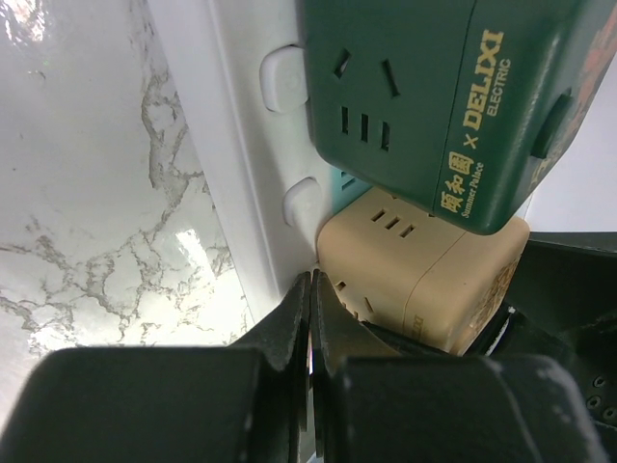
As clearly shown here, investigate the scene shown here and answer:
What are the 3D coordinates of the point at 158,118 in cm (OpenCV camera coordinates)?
(-4.5, -3.3, 10.9)

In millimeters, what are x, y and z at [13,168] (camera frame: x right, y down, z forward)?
(-72, -16, 90)

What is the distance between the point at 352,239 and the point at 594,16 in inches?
3.44

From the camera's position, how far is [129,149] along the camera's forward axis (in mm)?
108

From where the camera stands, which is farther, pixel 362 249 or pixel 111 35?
pixel 362 249

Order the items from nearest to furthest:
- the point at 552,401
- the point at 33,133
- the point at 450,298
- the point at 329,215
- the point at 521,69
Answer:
the point at 552,401 < the point at 521,69 < the point at 33,133 < the point at 450,298 < the point at 329,215

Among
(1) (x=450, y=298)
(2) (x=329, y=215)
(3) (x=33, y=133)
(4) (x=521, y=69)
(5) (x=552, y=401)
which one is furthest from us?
(2) (x=329, y=215)

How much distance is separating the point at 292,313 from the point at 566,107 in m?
0.076

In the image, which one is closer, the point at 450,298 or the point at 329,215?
the point at 450,298

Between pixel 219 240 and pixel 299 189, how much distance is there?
4.8cm

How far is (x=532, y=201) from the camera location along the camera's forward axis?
1.969ft

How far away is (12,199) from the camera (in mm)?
92

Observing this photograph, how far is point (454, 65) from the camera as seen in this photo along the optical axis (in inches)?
2.69

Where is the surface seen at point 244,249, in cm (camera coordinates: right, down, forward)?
(-2.6, 0.6, 14.0)

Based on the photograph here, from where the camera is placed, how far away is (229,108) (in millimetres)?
93

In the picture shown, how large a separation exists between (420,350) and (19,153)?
0.406ft

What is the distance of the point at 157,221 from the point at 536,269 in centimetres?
15.0

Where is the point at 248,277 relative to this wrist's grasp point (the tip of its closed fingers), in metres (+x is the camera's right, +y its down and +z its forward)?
(-0.026, 0.000, 0.007)

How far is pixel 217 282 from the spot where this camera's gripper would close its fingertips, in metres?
0.041

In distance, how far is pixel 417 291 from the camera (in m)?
0.117

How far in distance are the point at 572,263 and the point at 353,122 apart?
110 mm

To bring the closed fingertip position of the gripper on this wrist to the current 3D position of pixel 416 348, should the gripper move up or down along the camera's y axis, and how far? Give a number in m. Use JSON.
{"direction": "down", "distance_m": 0.019}

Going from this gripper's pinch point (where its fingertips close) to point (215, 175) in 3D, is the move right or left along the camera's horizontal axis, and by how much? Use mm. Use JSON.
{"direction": "left", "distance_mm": 30}

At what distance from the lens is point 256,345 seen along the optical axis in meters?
0.080

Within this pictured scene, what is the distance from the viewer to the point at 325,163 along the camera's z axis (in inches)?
4.89

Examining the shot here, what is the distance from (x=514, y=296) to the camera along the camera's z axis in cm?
17.1

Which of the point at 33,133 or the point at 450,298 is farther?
the point at 450,298
